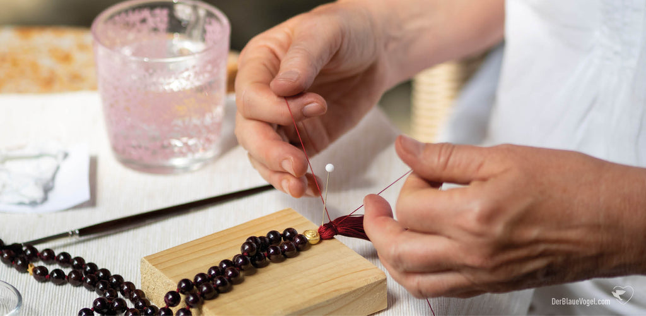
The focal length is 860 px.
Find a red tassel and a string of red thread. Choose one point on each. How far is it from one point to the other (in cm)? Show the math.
Red tassel: at (344, 227), depth ≈ 54.8 cm
String of red thread: at (307, 158), depth ≈ 58.3 cm
Offset across the image ≈ 5.0 cm
Depth offset = 58.3 − 54.8 = 3.5 cm
Distance = √(offset across the image² + depth offset²) = √(5.0² + 3.5²) = 6.1 cm
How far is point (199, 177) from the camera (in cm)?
65.7
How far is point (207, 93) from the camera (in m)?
0.638
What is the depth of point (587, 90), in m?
0.665
